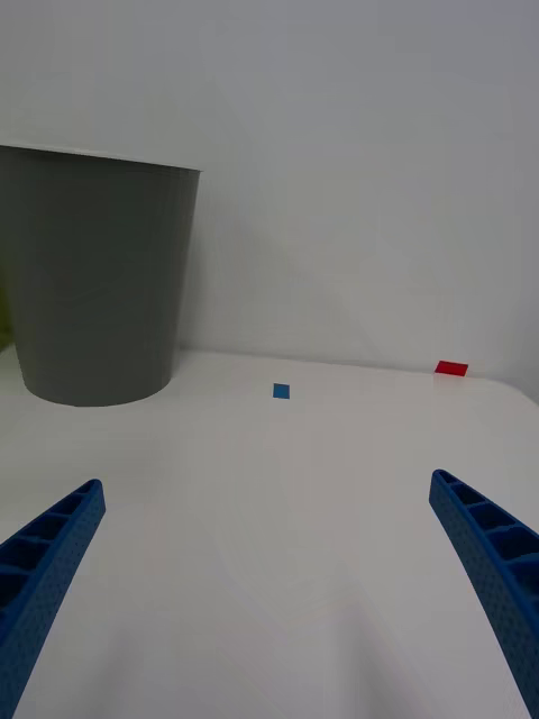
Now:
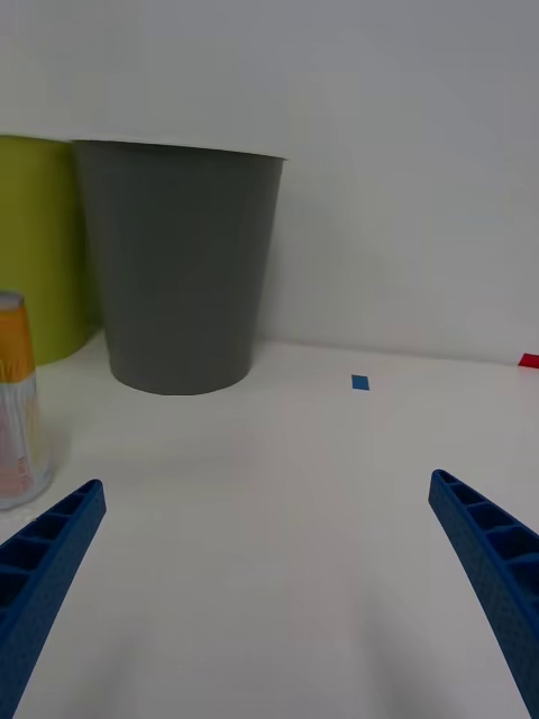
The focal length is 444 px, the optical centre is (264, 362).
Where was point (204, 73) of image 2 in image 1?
[124, 81]
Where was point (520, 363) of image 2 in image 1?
[436, 370]
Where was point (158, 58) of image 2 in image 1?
[75, 62]
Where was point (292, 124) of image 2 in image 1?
[214, 136]
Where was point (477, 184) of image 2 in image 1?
[391, 201]
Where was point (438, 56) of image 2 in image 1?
[351, 79]
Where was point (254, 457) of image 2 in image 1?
[168, 469]
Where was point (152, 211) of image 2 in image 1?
[61, 221]
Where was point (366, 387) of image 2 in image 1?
[287, 395]
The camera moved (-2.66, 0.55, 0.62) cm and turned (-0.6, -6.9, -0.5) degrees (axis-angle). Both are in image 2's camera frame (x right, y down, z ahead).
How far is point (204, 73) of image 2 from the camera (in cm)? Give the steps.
In image 1: (124, 81)
Lens distortion: too large to triangulate
Estimated depth ≈ 48.8 cm
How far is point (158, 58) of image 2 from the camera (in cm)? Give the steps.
In image 1: (75, 62)
Lens distortion: too large to triangulate
Estimated depth ≈ 48.7 cm
